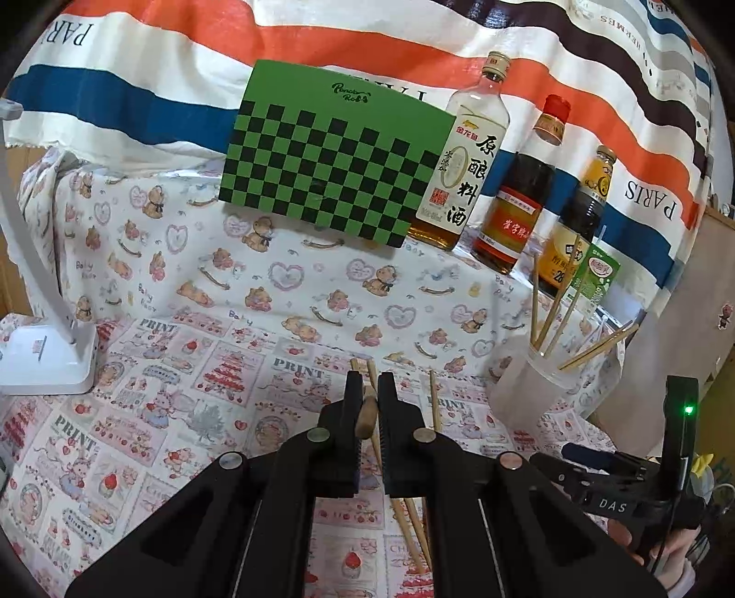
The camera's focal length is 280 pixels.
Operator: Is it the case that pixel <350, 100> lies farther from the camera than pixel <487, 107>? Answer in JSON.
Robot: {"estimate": false}
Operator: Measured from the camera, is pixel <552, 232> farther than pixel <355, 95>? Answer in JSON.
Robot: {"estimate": true}
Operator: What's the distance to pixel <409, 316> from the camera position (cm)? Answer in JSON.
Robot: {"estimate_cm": 31}
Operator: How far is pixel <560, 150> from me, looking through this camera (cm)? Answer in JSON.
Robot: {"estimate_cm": 27}
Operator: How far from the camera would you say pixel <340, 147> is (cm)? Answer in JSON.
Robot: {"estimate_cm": 20}
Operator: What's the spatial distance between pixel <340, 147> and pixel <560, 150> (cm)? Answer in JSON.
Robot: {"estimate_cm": 31}
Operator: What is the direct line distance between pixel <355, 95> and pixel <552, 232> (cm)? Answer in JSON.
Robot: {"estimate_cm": 31}
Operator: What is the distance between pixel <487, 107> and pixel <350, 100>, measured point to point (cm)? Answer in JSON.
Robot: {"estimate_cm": 16}
